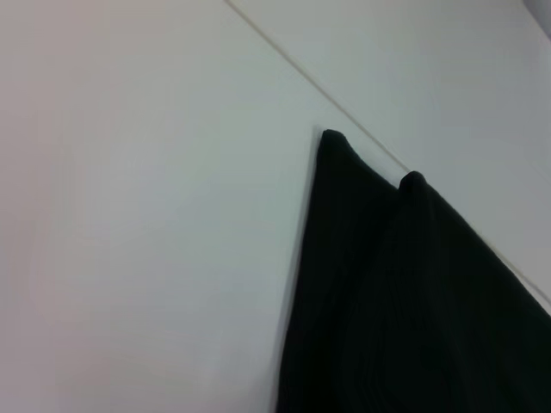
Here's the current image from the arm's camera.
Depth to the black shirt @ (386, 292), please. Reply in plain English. The black shirt @ (386, 292) is at a depth of 249 mm.
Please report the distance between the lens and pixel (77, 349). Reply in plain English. The camera is separated from pixel (77, 349) by 155 mm.
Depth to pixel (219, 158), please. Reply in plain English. The distance from the camera to pixel (219, 158) is 225 mm.
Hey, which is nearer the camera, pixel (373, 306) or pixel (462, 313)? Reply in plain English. Comparing pixel (373, 306) with pixel (462, 313), the nearer to the camera is pixel (373, 306).
